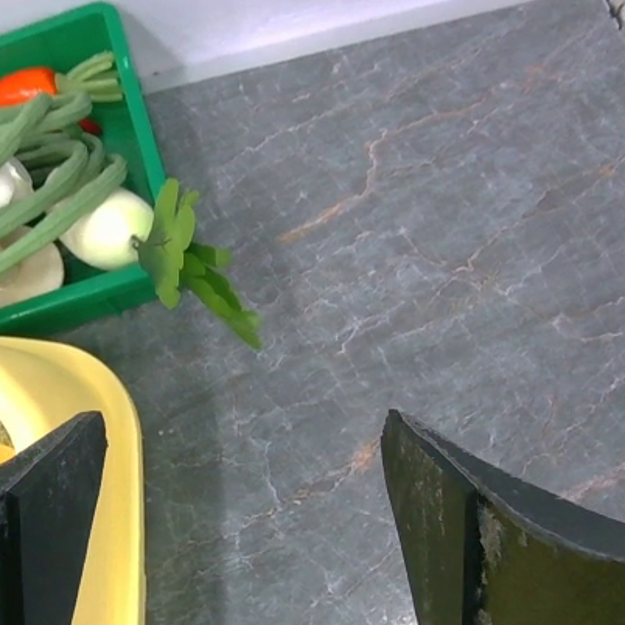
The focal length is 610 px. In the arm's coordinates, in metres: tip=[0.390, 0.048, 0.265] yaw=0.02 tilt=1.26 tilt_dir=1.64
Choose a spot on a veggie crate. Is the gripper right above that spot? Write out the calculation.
Veggie crate: at (56, 42)
Spot straight below the gripper: (305, 527)
Error right in the image ~ -0.175 m
Error up in the image ~ 0.370 m
Image right, in the arm's axes = (cos(yaw), sin(yaw)) = (cos(0.02), sin(0.02)) = (1.000, 0.020)
Image up, in the arm's axes = (-sin(yaw), cos(yaw)) = (-0.020, 1.000)
Move = error right * image right + error up * image up = -0.175 * (1.000, 0.020) + 0.370 * (-0.020, 1.000) = (-0.182, 0.366) m
Goal = tip + move = (0.390, 0.048) + (-0.182, 0.366) = (0.208, 0.414) m
Length of the move = sqrt((-0.182)**2 + 0.366**2) = 0.409 m
Lined up (within 0.02 m)? 0.409 >= 0.02, so no
